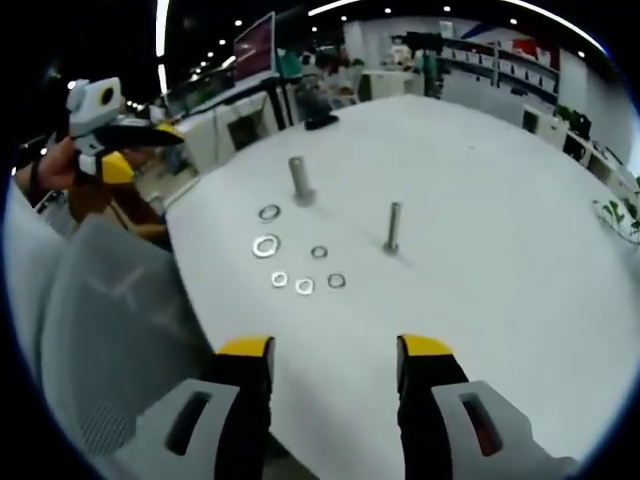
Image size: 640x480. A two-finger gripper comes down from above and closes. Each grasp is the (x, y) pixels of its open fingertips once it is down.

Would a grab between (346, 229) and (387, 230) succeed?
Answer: No

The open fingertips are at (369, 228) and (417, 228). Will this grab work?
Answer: Yes

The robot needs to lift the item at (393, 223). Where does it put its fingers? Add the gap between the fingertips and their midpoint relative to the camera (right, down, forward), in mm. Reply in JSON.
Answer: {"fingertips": [[373, 228], [413, 229]], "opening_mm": 40, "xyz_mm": [65, -14, 198]}

